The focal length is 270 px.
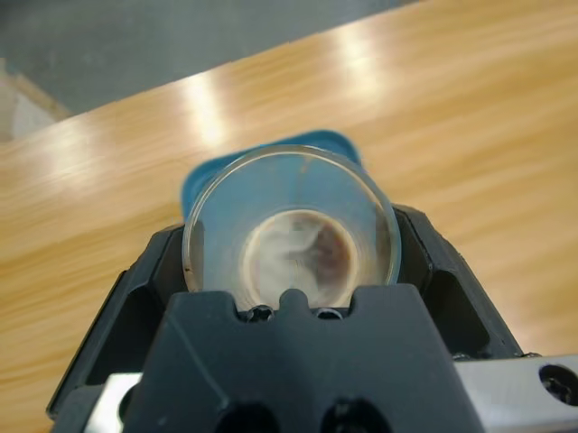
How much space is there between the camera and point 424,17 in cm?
28.2

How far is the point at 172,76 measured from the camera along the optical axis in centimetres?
134.1

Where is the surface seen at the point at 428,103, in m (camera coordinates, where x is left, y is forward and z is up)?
(-0.128, 0.255, 0.125)

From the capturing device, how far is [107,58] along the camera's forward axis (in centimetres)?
145.2

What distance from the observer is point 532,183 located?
0.724ft

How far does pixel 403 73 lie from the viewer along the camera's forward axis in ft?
0.880

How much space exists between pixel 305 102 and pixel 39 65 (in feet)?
7.155

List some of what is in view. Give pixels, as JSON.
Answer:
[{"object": "coffee", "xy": [312, 262]}, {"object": "tray", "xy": [203, 179]}, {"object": "glass", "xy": [292, 231]}]

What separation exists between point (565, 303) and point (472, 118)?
17.0 centimetres

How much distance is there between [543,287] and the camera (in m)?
0.199

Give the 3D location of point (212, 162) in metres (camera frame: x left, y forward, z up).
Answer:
(0.080, 0.261, 0.069)

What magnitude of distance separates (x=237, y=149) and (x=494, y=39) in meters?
0.283

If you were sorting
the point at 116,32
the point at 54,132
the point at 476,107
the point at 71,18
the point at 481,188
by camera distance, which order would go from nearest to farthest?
the point at 481,188 < the point at 476,107 < the point at 54,132 < the point at 116,32 < the point at 71,18

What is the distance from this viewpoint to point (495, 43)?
262 mm

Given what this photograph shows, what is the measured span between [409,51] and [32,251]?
1.432ft

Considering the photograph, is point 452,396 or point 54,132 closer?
point 452,396

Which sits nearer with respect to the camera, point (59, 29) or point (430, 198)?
point (430, 198)

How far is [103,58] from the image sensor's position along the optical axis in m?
1.460
